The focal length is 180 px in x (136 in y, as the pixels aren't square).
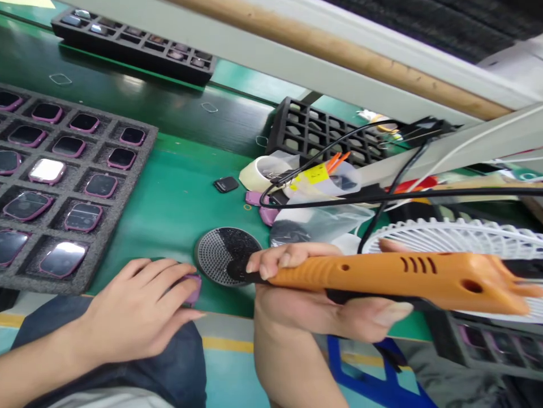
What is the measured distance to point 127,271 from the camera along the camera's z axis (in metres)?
0.173

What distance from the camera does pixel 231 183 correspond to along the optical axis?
367 mm

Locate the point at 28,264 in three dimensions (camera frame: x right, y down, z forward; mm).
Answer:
(-252, 96, 105)

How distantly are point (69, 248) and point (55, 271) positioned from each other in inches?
1.31

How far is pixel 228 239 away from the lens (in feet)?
1.017

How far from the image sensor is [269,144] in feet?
1.670

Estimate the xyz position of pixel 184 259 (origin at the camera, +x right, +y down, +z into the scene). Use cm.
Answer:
(-12.2, 11.8, 26.2)

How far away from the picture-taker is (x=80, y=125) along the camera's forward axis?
0.183 m

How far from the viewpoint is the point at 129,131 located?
0.794ft

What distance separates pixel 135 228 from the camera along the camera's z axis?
22.8 centimetres

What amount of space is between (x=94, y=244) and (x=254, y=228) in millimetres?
277

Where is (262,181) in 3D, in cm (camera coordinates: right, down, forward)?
(-1.4, -5.5, 37.5)

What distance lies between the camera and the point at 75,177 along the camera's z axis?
0.158 meters

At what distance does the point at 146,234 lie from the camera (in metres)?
0.237
